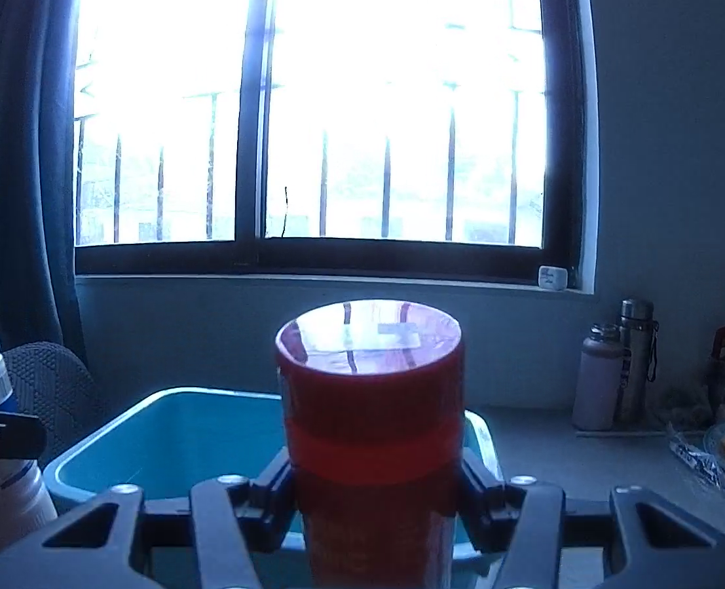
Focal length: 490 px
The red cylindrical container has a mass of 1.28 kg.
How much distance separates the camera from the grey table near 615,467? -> 657 mm.
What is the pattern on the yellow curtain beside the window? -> The curtain is blue, not yellow.
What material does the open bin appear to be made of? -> Plastic
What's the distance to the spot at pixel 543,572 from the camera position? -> 58 mm.
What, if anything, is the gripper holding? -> The gripper is holding a red cylindrical container.
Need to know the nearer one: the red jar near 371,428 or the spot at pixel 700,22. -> The red jar near 371,428.
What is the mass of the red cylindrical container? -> The red cylindrical container has a mass of 1.28 kg.
